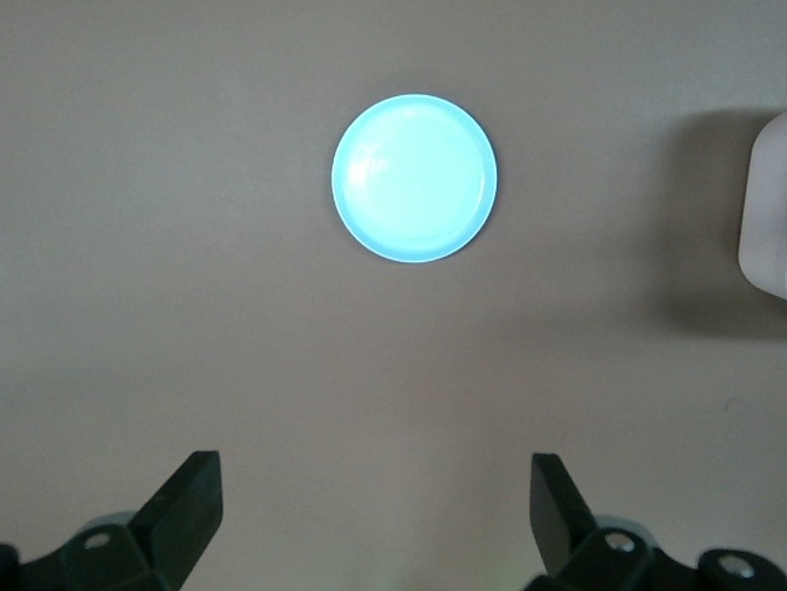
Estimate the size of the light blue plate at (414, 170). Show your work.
True size ≈ 18.3 cm
Opposite edges: (413, 95), (413, 261)
Apparent size = 261 − 95 = 166 px
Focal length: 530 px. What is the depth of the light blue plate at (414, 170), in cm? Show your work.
Distance = focal length × true size / apparent size = 530 × 18.3 / 166 = 58.4 cm
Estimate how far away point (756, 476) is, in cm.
63.7
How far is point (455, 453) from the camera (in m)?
0.66
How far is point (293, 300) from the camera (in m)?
0.64
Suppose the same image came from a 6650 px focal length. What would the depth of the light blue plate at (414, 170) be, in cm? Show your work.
Distance = focal length × true size / apparent size = 6650 × 18.3 / 166 = 733.1 cm
